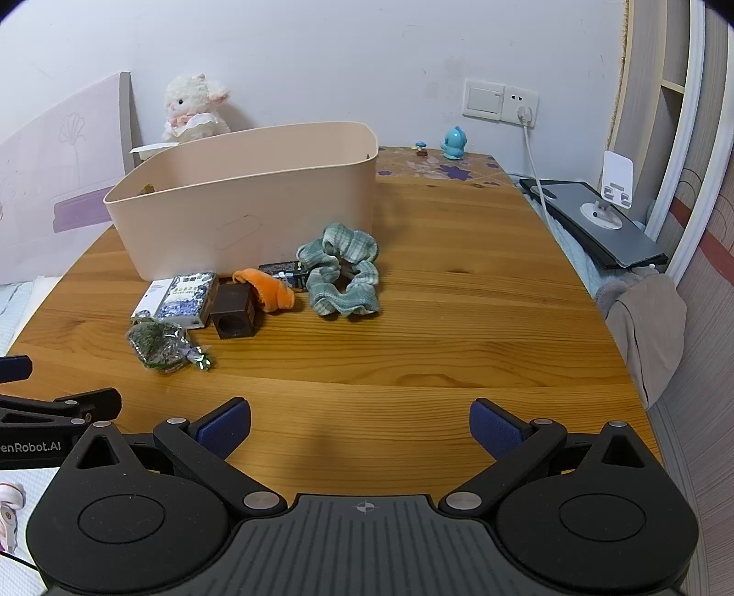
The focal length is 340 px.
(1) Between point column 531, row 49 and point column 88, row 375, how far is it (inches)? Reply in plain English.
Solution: ~36.9 inches
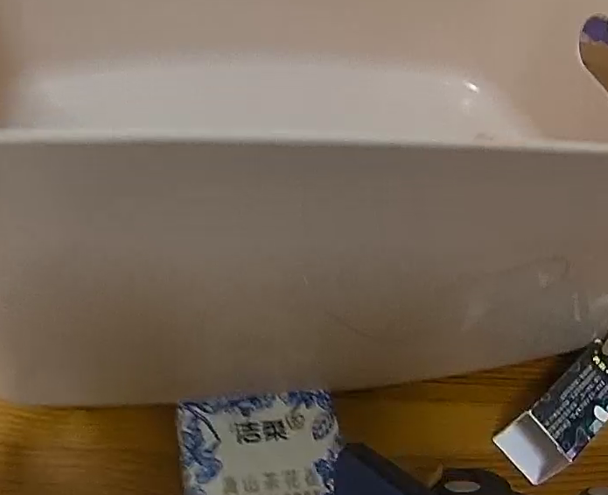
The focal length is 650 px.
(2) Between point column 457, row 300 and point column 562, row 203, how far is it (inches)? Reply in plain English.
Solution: ~1.6 inches
